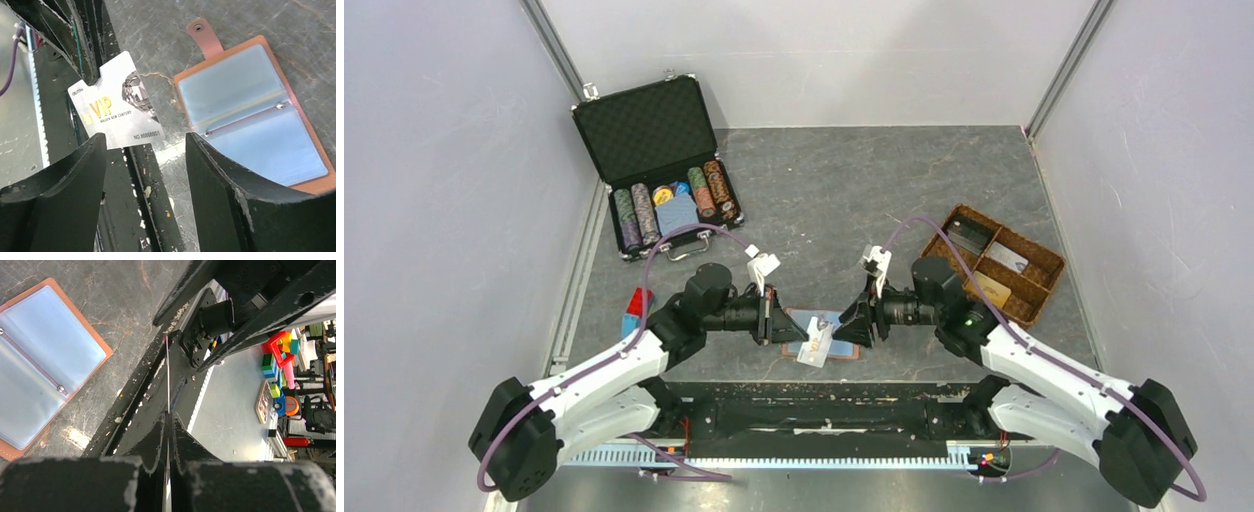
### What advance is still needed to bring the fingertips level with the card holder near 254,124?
6.7 centimeters

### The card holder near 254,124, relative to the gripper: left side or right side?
right

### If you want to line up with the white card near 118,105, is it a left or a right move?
left

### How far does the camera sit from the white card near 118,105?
16.7 centimeters

